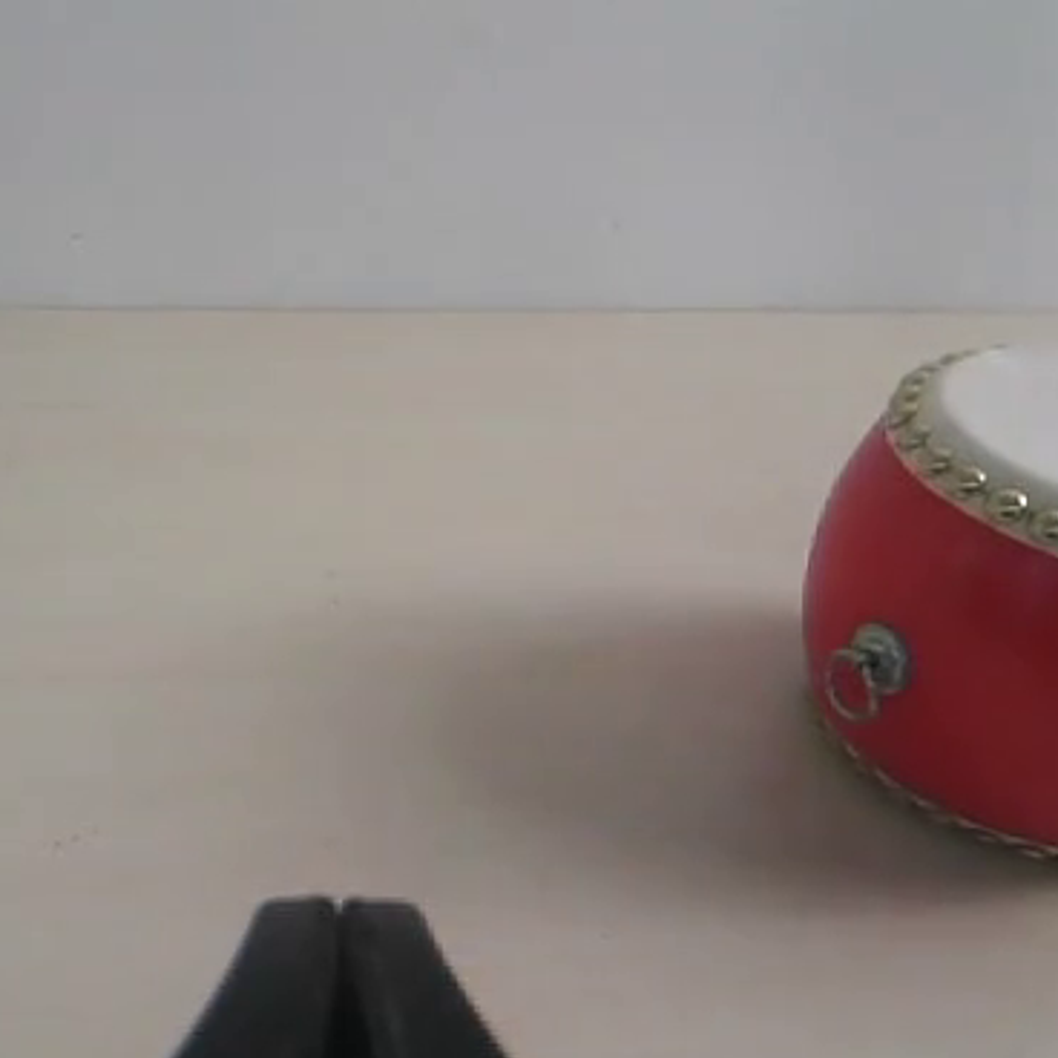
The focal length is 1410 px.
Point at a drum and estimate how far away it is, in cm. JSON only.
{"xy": [1036, 622], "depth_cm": 32.6}
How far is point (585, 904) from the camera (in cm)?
35.4
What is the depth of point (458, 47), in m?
0.60
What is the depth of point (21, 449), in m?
0.53
